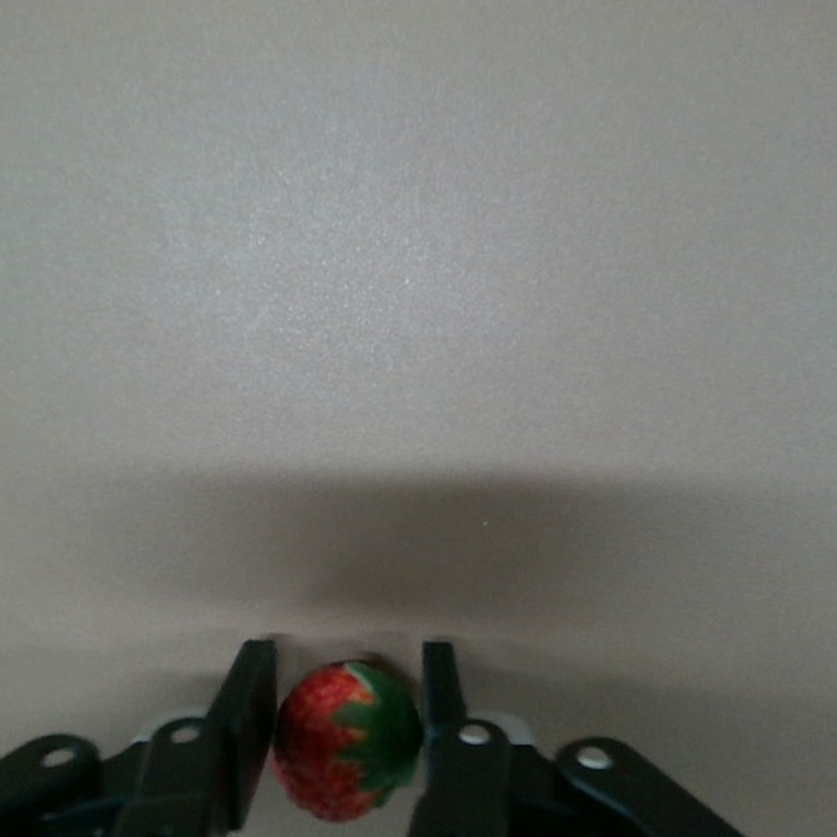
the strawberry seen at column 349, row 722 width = 32 mm.
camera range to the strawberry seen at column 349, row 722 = 140 mm.
